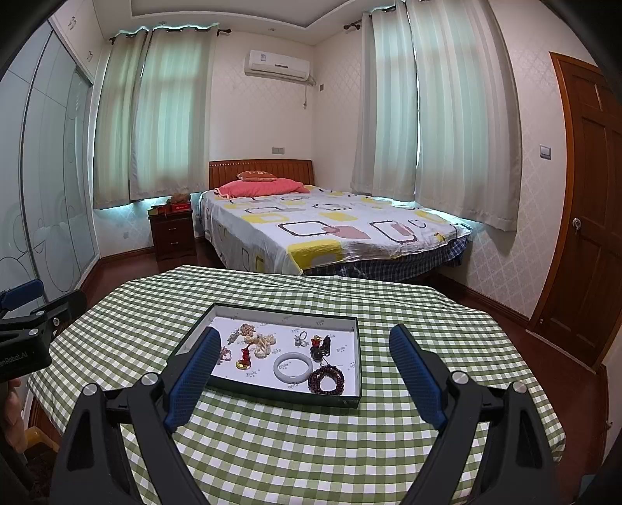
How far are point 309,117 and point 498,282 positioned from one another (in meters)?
2.89

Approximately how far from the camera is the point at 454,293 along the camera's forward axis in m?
1.56

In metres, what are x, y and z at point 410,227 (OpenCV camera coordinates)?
(0.623, -0.230, 1.267)

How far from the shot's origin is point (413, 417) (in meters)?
0.28

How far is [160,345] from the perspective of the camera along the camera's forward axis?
16.40 inches

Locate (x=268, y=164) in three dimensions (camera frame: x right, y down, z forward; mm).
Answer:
(-421, -1239, 2669)

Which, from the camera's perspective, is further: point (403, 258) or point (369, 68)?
point (369, 68)

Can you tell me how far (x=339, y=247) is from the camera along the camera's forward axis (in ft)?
2.82

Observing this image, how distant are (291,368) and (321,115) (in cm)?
306.5

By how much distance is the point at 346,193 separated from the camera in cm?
245.6

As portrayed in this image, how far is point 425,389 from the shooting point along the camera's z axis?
0.242 feet

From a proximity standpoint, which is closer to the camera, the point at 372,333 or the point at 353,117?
the point at 372,333

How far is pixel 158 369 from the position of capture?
1.171ft

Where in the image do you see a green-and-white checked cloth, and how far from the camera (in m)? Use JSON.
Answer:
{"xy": [311, 447], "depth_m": 0.252}

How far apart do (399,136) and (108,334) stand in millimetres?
2178

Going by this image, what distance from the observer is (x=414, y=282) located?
4.132 ft

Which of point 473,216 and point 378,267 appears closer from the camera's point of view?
point 378,267

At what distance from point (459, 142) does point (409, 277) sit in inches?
42.27
